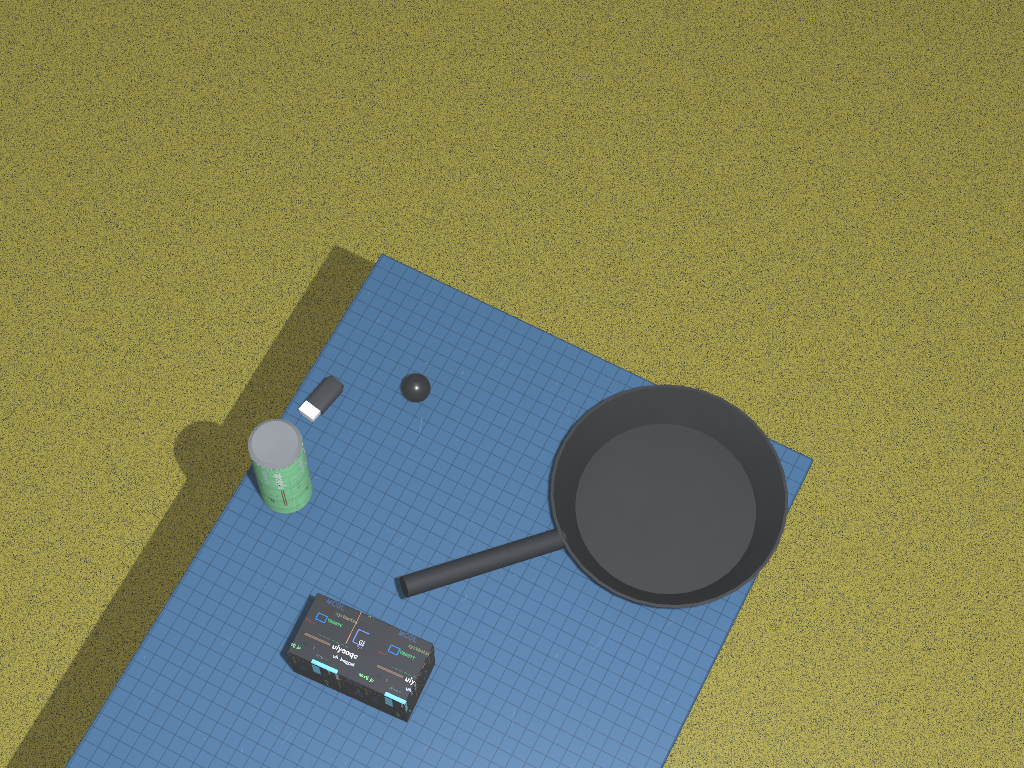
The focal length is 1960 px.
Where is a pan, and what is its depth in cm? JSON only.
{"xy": [654, 501], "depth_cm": 201.9}
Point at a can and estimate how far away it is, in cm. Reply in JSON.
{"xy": [280, 465], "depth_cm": 189.0}
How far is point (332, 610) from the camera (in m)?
1.895
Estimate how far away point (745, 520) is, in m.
2.013
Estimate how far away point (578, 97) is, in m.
3.136
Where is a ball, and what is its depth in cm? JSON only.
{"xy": [416, 387], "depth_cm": 203.7}
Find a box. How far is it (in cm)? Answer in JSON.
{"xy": [362, 657], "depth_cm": 187.7}
